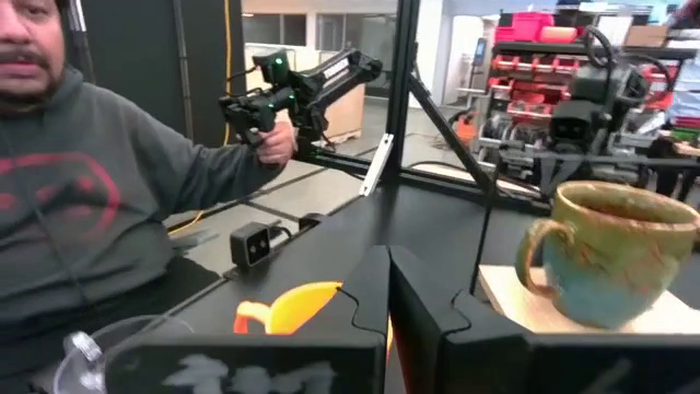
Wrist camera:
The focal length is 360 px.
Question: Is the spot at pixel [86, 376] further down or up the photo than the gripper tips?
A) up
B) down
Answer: B

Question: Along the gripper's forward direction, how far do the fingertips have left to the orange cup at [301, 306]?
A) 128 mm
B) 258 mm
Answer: A

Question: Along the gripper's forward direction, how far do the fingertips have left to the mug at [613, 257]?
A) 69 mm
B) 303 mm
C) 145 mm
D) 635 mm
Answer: C

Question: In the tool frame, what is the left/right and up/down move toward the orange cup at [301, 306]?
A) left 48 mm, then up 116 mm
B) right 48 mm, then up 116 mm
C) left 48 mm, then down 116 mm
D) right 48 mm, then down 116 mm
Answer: C

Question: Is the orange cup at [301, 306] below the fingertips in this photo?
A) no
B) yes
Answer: B

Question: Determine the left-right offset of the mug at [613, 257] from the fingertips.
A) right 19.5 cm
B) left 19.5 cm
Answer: A

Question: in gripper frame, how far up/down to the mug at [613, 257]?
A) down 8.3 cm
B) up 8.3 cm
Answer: A

